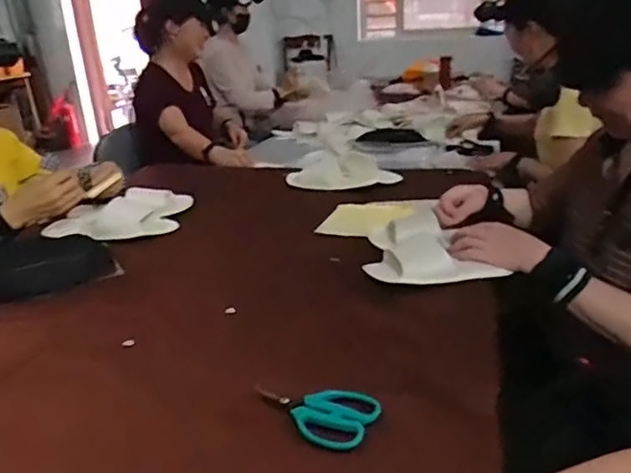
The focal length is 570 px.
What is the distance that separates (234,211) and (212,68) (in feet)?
5.06

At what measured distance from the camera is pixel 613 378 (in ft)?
2.89

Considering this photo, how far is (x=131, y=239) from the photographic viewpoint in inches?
42.93

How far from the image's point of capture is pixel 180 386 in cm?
66.7

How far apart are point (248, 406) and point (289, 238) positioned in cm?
51.2

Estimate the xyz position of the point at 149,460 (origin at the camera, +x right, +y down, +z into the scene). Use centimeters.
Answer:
(-16.3, 22.0, 55.7)

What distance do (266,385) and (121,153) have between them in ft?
5.67

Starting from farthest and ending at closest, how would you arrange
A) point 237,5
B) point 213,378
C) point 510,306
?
point 237,5
point 510,306
point 213,378

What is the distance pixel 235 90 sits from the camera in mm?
2550

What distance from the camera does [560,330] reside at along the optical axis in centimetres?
88.4

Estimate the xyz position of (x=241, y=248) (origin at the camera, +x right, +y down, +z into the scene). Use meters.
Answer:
(-0.140, 0.023, 1.074)

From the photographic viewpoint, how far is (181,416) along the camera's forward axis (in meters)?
0.62

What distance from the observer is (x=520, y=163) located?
167.5cm

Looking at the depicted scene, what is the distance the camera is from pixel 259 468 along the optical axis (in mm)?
546

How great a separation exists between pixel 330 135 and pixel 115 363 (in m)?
1.65

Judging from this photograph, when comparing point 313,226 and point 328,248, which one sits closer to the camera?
point 328,248

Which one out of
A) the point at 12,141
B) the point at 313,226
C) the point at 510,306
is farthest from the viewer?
the point at 12,141

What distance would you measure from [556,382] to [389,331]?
1.262 ft

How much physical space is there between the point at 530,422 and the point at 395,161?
3.813 ft

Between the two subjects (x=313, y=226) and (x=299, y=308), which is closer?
(x=299, y=308)

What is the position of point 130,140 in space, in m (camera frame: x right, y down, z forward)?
(-0.701, -0.362, 2.150)

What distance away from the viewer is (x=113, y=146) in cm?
216.5

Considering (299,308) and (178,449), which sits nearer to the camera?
(178,449)
